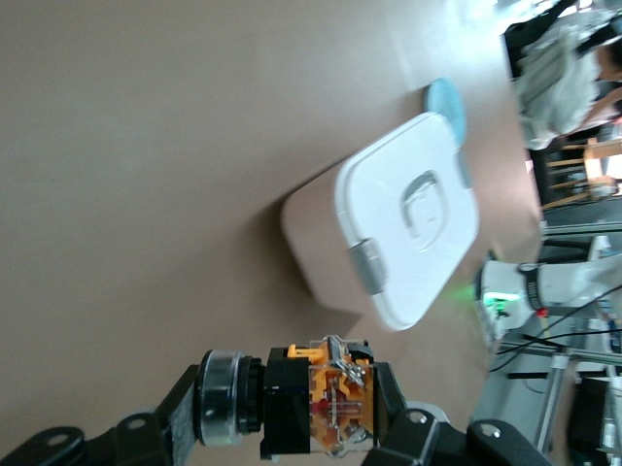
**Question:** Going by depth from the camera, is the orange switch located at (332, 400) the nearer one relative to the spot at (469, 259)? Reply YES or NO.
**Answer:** YES

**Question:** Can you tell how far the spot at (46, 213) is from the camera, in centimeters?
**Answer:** 35.9

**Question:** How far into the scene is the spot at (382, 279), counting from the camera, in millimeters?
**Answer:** 454

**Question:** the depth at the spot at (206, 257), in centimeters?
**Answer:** 47.5

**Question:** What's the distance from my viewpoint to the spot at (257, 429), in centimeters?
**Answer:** 13.6

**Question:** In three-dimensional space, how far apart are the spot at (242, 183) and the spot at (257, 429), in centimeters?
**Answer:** 42.2

